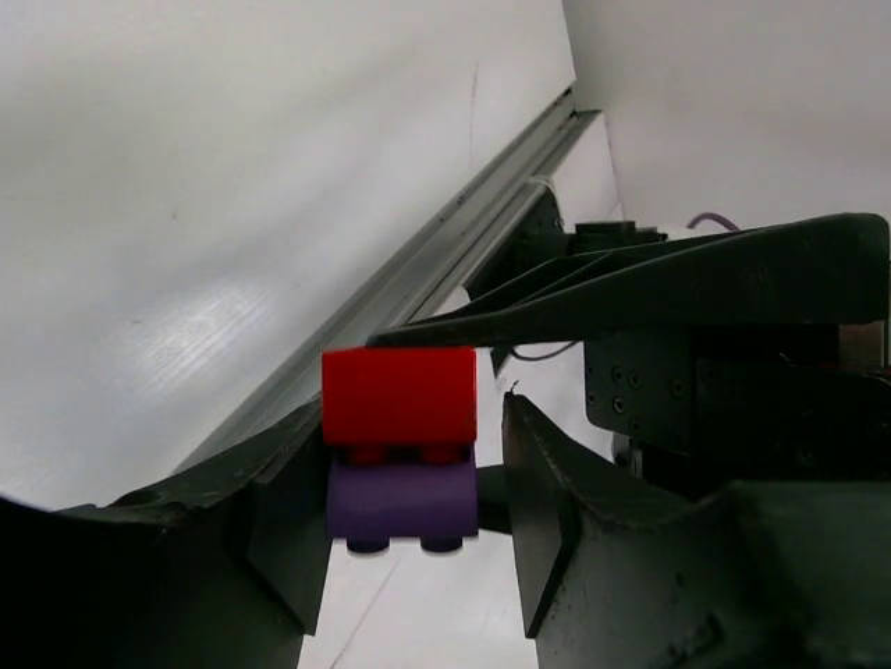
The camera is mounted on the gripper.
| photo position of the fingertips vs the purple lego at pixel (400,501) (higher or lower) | higher |
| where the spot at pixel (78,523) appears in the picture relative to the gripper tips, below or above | below |
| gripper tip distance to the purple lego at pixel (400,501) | 4 cm |
